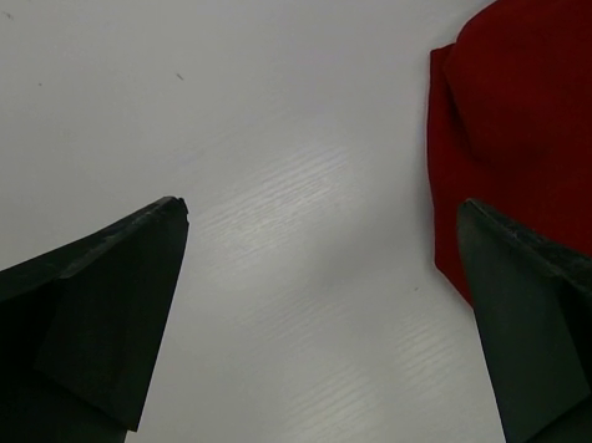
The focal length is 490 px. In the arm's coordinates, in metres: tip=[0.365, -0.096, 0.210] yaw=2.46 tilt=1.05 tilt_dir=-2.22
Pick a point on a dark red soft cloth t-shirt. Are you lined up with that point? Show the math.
Dark red soft cloth t-shirt: pixel (581, 106)
Spot straight below the gripper: (348, 217)
Offset right in the picture ≈ 0.152 m
Offset up in the picture ≈ 0.069 m
Picture right, in the arm's axes = (cos(yaw), sin(yaw)) = (cos(2.46), sin(2.46)) = (-0.777, 0.630)
Picture up, in the arm's axes = (-sin(yaw), cos(yaw)) = (-0.630, -0.777)
Move = offset right * picture right + offset up * picture up = 0.152 * (-0.777, 0.630) + 0.069 * (-0.630, -0.777) = (-0.162, 0.042) m
Goal = tip + move = (0.365, -0.096) + (-0.162, 0.042) = (0.203, -0.054) m
Distance to move = sqrt((-0.162)^2 + 0.042^2) = 0.167 m
Lined up (within 0.02 m)? 0.167 >= 0.02, so no
